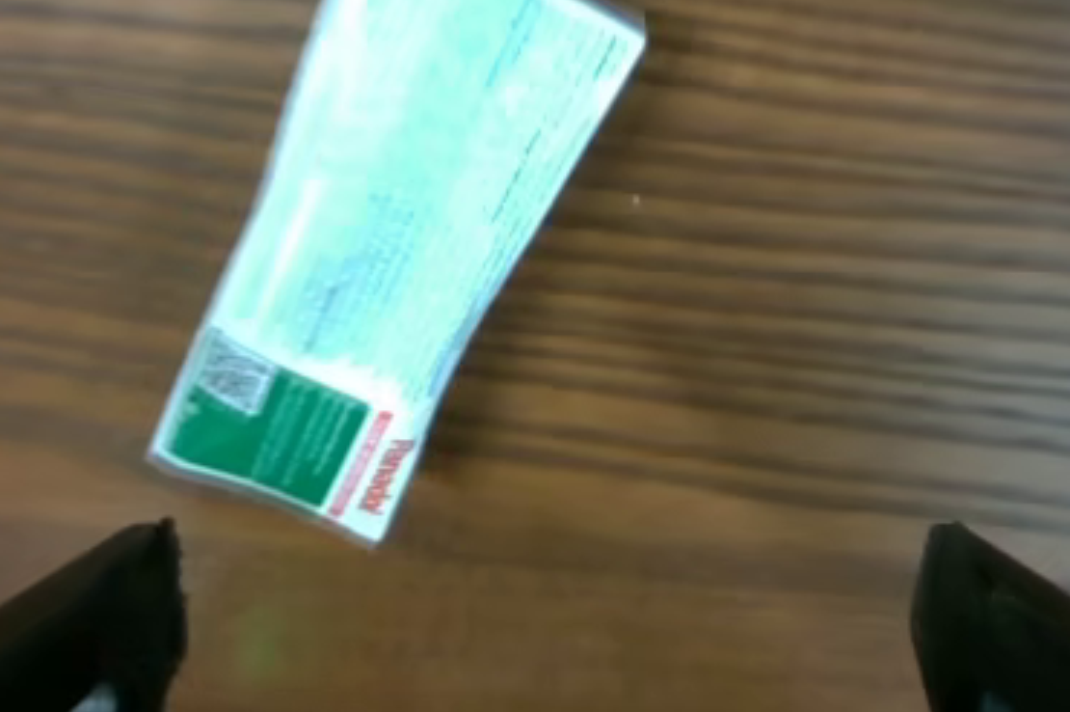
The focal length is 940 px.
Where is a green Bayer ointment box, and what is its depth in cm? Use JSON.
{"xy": [467, 59], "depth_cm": 15.0}
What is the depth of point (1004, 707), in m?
0.078
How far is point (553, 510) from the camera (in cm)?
22.2
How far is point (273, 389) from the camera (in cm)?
17.5
